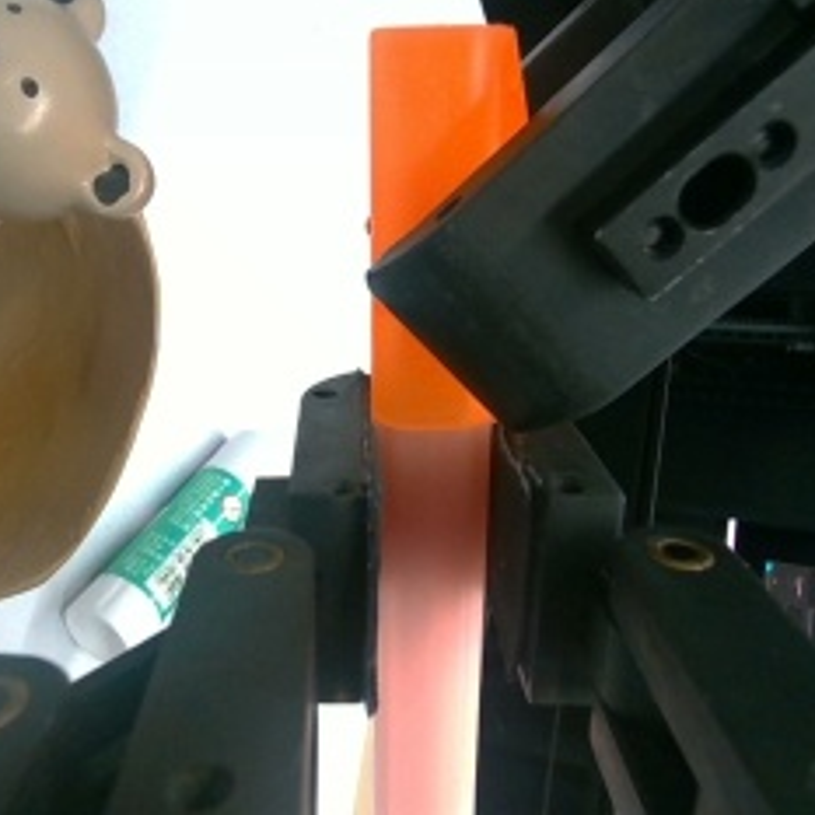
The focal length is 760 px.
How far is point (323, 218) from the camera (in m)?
0.353
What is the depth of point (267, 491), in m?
0.086
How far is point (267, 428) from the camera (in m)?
0.320
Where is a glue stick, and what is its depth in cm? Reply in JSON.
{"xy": [120, 613], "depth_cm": 22.1}
